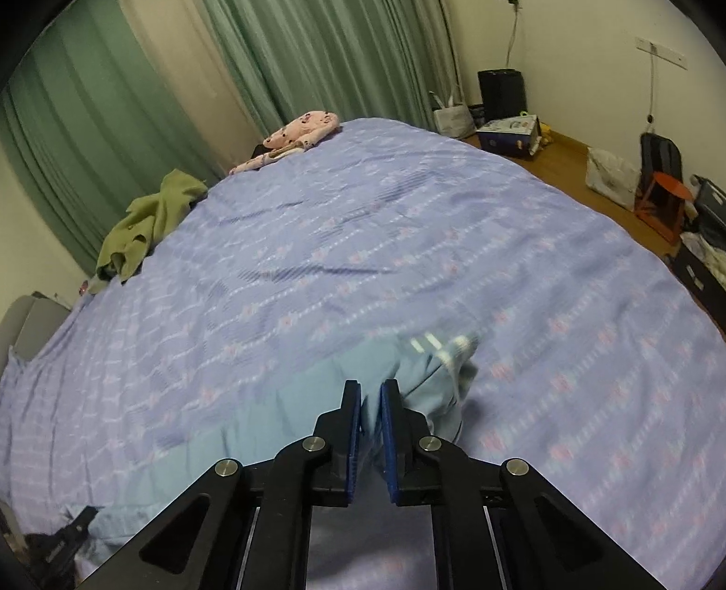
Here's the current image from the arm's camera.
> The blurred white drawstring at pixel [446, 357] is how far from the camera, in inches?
5.8 inches.
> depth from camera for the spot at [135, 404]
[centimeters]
33.9 centimeters.
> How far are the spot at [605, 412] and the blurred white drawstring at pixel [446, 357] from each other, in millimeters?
198 millimeters.
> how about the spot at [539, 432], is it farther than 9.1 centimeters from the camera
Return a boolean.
True
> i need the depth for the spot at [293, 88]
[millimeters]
1411 millimeters.
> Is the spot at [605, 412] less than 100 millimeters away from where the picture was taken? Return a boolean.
False
